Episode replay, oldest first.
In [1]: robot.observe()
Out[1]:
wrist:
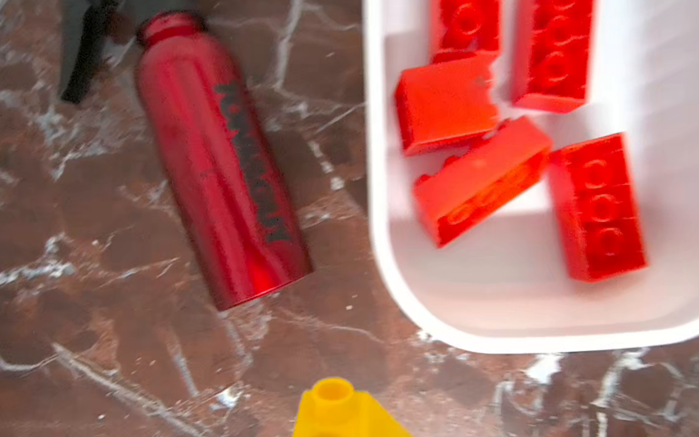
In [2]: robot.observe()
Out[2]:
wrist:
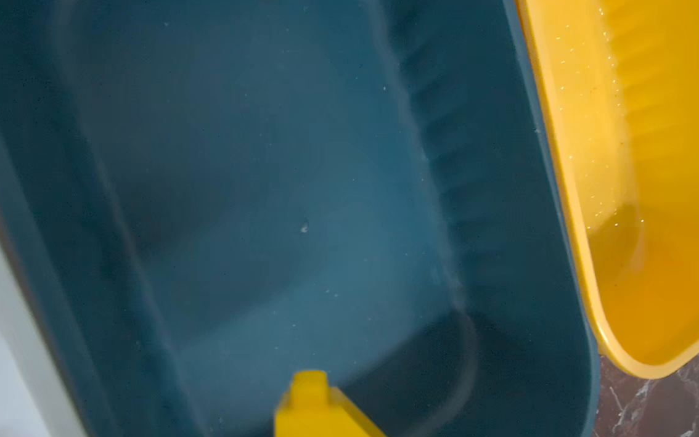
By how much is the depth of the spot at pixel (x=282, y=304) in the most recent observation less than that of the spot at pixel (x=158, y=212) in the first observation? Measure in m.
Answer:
0.046
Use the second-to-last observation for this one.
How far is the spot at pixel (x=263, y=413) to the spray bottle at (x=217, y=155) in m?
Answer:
0.128
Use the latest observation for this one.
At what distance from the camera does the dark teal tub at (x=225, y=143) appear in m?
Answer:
0.171
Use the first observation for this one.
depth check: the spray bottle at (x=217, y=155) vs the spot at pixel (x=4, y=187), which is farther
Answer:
spot at pixel (x=4, y=187)
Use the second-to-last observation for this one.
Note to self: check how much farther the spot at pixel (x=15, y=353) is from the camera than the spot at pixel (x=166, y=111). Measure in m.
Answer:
0.034
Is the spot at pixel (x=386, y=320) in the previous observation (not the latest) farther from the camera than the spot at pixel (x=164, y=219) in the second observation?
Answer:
Yep.
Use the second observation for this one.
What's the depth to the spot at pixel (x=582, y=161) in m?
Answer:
0.260
